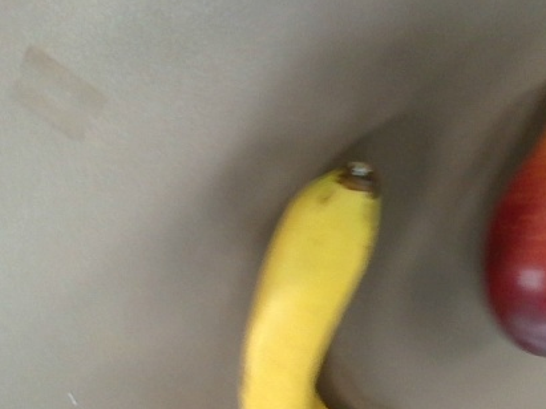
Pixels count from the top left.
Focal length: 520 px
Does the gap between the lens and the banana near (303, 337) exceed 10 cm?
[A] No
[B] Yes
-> [B]
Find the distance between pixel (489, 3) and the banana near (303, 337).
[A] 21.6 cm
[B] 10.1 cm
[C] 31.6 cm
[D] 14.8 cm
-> [D]
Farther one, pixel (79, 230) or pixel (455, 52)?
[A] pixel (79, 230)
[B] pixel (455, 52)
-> [A]
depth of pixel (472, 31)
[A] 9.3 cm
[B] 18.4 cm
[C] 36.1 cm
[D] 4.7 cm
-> [B]
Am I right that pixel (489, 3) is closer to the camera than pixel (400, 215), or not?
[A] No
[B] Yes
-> [B]
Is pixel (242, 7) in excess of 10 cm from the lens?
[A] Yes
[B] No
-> [A]
